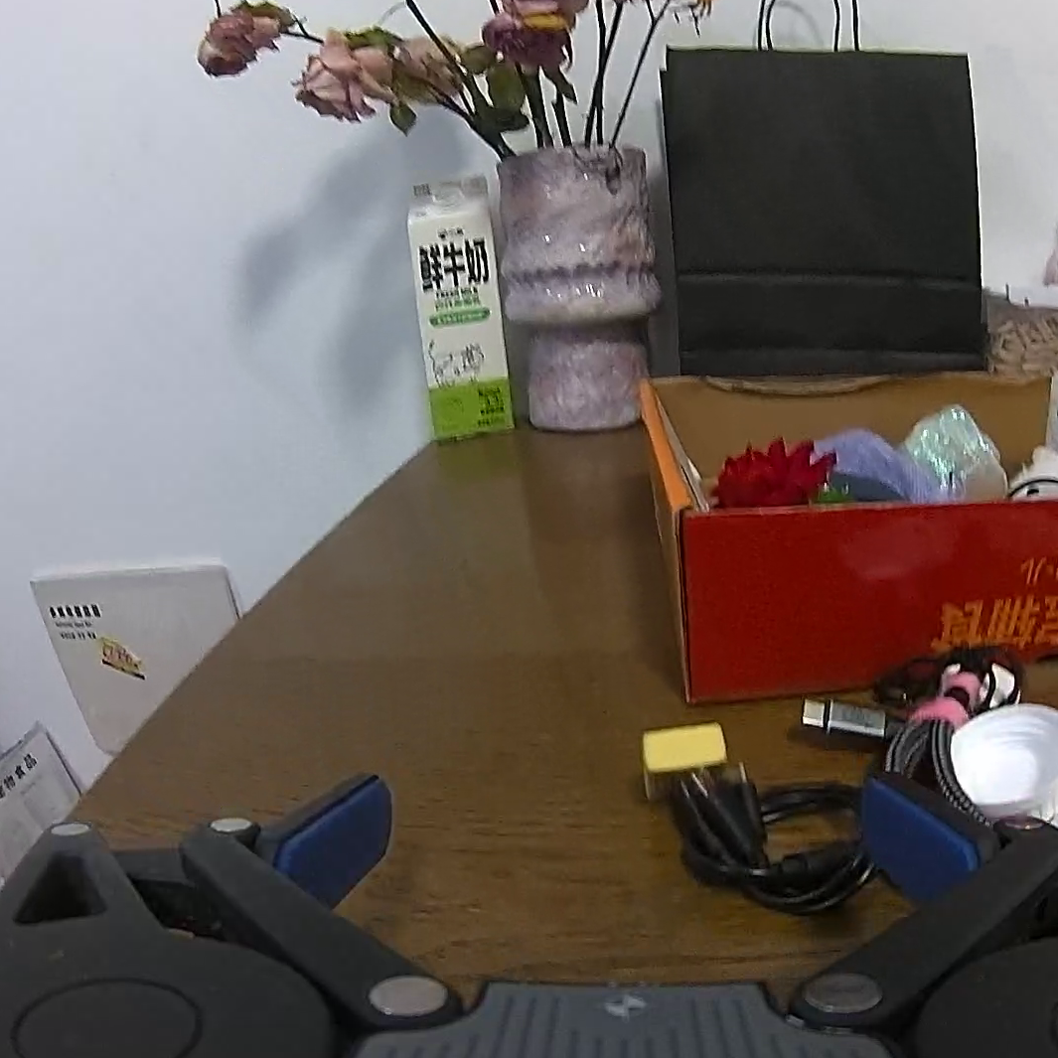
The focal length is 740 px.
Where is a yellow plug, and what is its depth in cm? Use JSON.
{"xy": [684, 752], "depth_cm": 19.0}
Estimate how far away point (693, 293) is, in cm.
55.9
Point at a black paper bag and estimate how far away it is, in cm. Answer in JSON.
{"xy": [824, 211], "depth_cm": 52.3}
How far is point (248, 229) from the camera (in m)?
0.659
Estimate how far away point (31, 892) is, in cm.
6.4
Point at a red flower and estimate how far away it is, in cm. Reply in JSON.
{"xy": [774, 474], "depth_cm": 28.2}
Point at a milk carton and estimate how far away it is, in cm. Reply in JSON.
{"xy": [461, 310], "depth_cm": 59.4}
